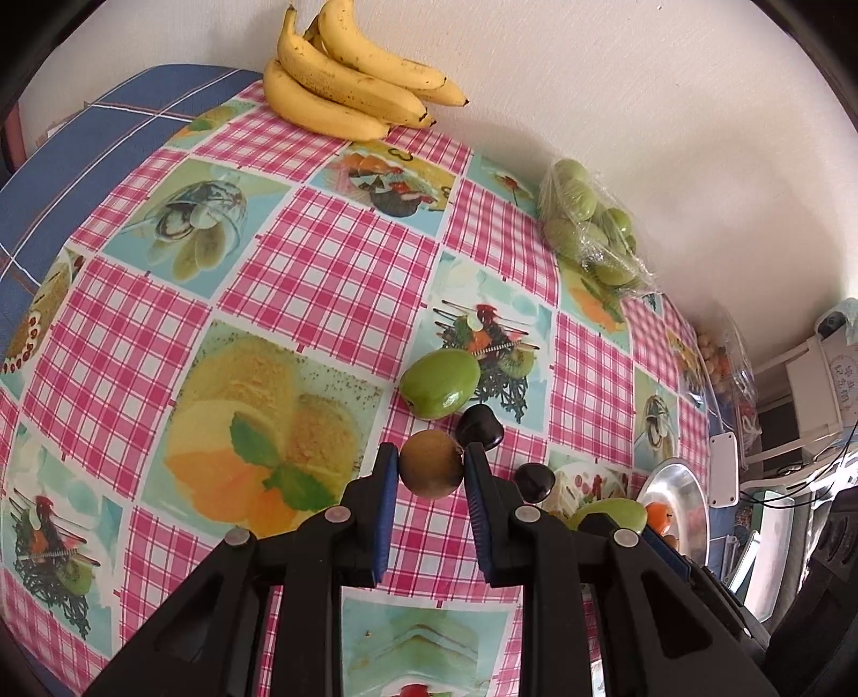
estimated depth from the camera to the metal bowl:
27 cm
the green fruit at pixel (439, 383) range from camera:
18 cm
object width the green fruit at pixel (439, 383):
4 cm
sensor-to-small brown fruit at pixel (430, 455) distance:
11 cm
